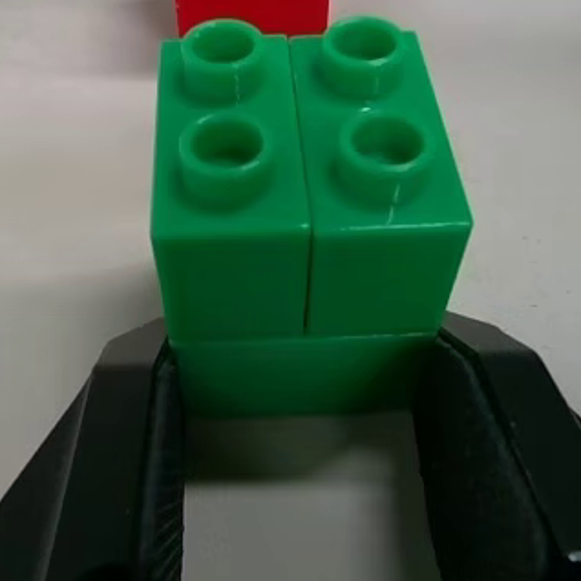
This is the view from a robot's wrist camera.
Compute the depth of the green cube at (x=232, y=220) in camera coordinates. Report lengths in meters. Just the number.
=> 0.076
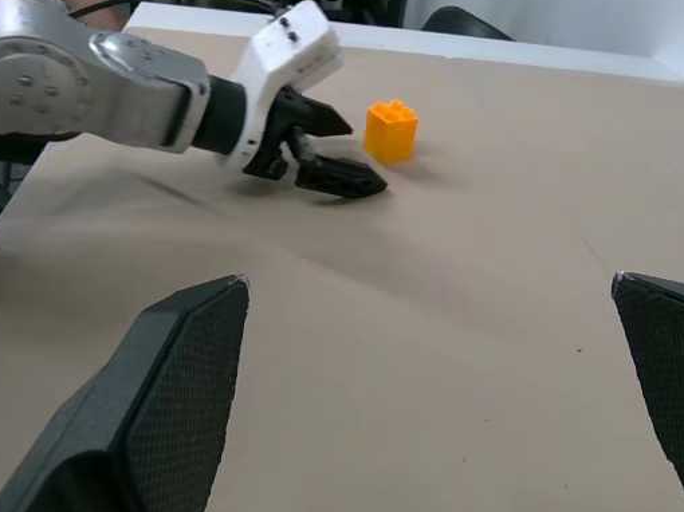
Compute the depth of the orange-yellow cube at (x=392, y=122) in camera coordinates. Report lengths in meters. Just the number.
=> 0.412
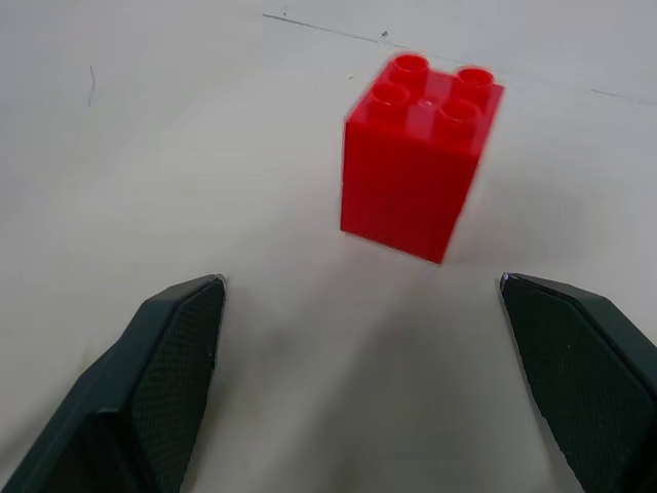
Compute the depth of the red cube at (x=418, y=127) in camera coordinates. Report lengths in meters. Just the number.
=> 0.089
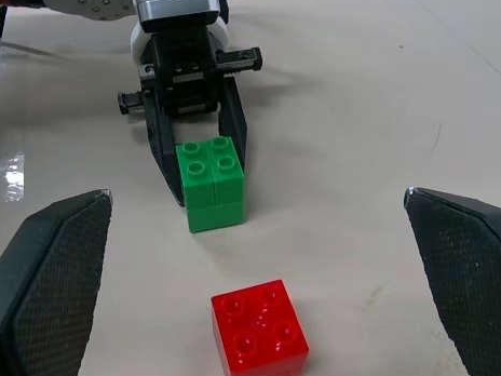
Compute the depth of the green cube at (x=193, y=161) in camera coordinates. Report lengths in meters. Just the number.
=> 0.216
